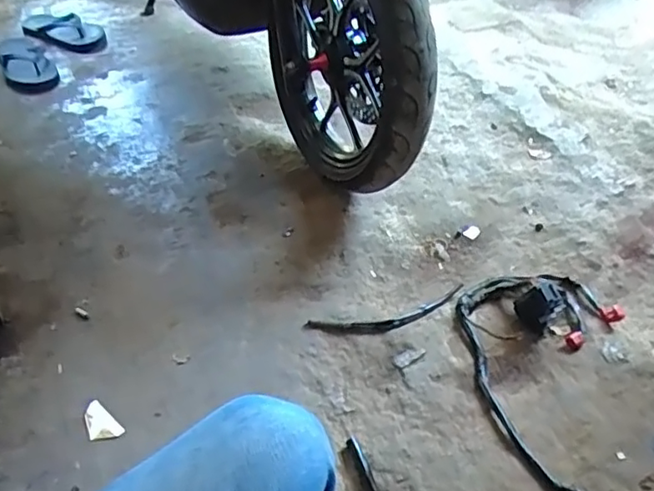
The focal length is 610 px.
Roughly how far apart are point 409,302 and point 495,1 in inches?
48.98

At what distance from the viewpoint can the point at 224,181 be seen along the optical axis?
122.5cm

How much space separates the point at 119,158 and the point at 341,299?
59.6 cm

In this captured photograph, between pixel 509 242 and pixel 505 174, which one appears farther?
pixel 505 174

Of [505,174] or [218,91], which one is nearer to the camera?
[505,174]

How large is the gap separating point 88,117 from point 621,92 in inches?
50.35

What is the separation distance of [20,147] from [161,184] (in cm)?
35.3

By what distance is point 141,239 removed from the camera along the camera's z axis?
1.105 m

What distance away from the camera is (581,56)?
65.48 inches

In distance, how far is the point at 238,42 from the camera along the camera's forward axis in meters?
1.609

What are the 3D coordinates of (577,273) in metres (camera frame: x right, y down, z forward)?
(0.432, 0.048, 1.091)

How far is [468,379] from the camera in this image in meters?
0.931

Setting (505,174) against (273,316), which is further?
(505,174)

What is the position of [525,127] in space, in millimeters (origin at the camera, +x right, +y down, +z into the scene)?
(438, -261, 1385)

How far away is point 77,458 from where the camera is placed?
2.620ft

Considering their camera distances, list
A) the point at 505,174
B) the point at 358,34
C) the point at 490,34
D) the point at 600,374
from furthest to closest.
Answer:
the point at 490,34, the point at 505,174, the point at 358,34, the point at 600,374

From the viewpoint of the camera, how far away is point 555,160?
4.272 ft

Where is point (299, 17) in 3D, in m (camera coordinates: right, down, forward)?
(-0.053, -0.423, 1.136)

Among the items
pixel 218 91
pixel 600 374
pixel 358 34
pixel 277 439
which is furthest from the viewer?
pixel 218 91

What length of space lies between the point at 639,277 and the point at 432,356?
0.418m

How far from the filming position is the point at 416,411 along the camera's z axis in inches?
34.90

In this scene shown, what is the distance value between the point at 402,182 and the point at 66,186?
684 mm

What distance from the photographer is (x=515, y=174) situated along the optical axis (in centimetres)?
128.2
